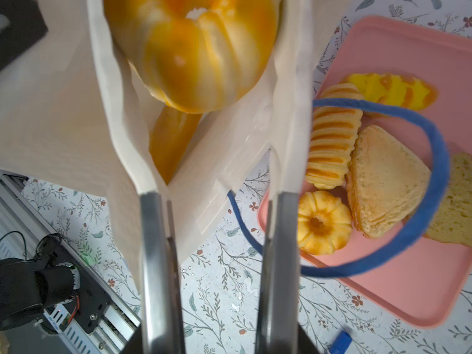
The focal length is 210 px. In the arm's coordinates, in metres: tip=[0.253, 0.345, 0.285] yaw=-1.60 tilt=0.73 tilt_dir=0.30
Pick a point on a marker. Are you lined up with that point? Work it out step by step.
Marker: at (337, 349)
Spot straight below the gripper: (263, 253)
Offset right in the image: about 0.095 m
Offset up in the image: about -0.115 m
Image right, in the arm's axes = (cos(yaw), sin(yaw)) = (cos(-1.60), sin(-1.60)) = (-0.029, -1.000)
Image up, in the arm's axes = (-sin(yaw), cos(yaw)) = (1.000, -0.029)
Move = offset right * image right + offset up * image up = 0.095 * (-0.029, -1.000) + (-0.115) * (1.000, -0.029) = (-0.118, -0.092) m
New position = tip + move = (0.253, 0.345) + (-0.118, -0.092) = (0.135, 0.253) m
Distance to move = sqrt((-0.118)^2 + (-0.092)^2) = 0.150 m
Lined up (within 0.02 m)? 0.150 >= 0.02, so no
